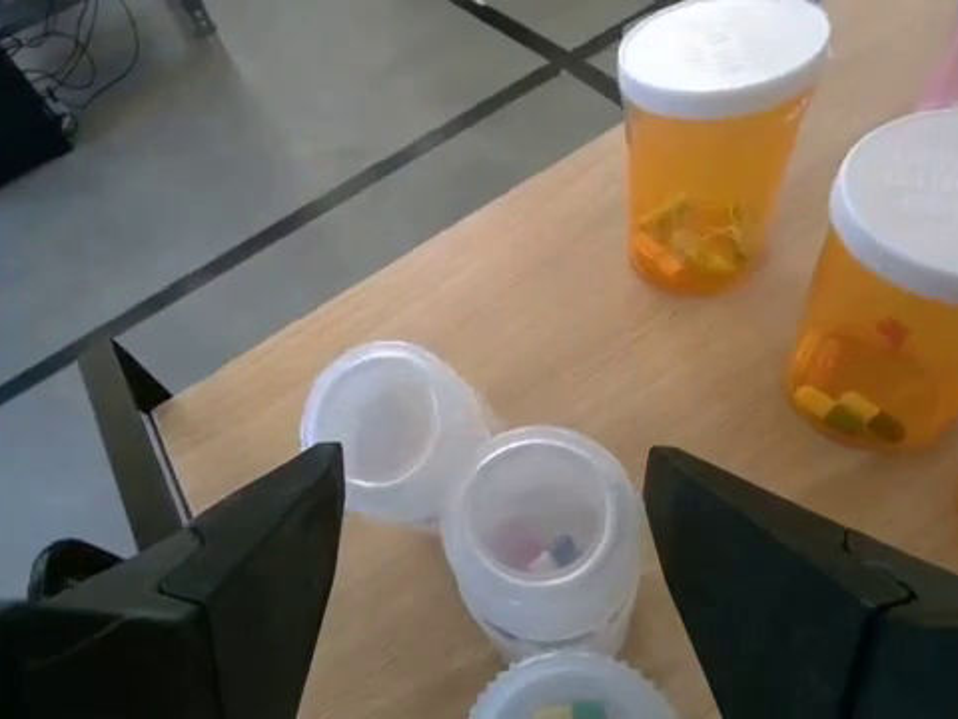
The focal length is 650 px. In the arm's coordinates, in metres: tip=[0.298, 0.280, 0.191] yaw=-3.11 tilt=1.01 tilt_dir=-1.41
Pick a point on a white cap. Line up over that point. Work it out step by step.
White cap: pixel (957, 192)
Where the gripper would land: (513, 493)
Offset right in the picture ≈ 0.082 m
Offset up in the picture ≈ 0.040 m
Picture right, in the arm's axes = (cos(yaw), sin(yaw)) = (cos(-3.11), sin(-3.11)) = (-1.000, -0.032)
Picture up, in the arm's axes = (-sin(yaw), cos(yaw)) = (0.032, -1.000)
Move = offset right * picture right + offset up * picture up = 0.082 * (-1.000, -0.032) + 0.040 * (0.032, -1.000) = (-0.081, -0.043) m
New position = tip + move = (0.298, 0.280) + (-0.081, -0.043) = (0.217, 0.237) m
Distance to move = sqrt((-0.081)^2 + (-0.043)^2) = 0.092 m
Already lined up (within 0.02 m)? 0.092 >= 0.02, so no
